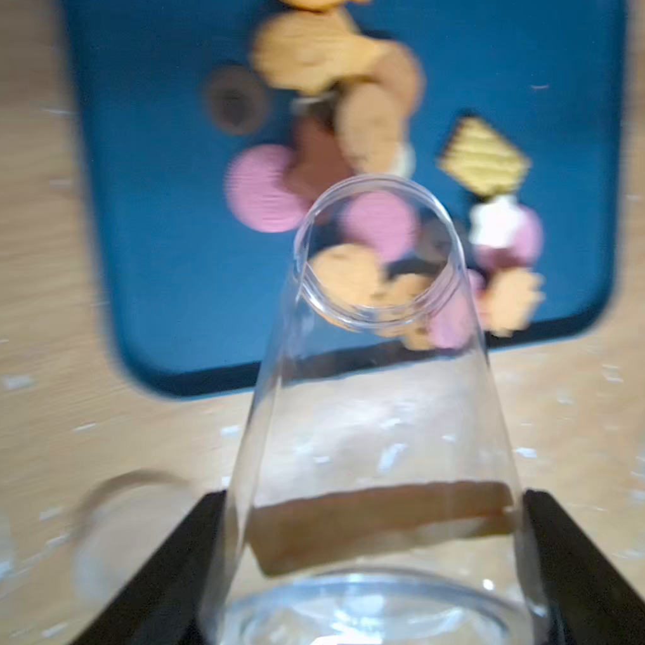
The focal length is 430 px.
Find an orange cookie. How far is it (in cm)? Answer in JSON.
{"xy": [368, 123], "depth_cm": 22.2}
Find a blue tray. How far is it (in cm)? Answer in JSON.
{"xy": [508, 10], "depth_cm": 25.0}
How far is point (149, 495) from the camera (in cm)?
23.9
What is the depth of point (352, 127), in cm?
22.0
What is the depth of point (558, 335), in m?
0.289
